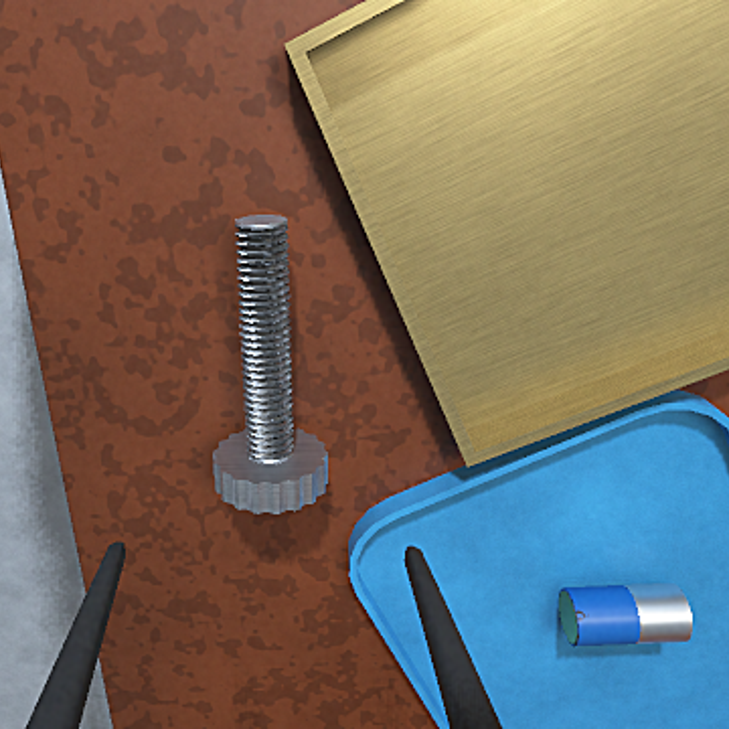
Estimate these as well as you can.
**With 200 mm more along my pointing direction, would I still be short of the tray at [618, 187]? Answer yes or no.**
No.

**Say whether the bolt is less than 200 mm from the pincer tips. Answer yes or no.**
Yes.

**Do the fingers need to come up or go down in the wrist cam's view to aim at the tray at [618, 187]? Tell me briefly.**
Go up to aim at the tray at [618, 187].

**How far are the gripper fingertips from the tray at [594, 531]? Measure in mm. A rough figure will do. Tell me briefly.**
approx 225 mm

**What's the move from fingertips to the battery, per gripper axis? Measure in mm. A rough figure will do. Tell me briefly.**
Head 162 mm to the right, 126 mm down and 110 mm forward.

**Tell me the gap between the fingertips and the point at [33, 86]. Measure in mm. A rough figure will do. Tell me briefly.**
197 mm, roughly.

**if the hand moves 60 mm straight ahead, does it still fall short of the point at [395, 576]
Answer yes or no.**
Yes.

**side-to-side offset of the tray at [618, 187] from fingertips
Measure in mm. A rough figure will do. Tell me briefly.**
That's 134 mm to the right.

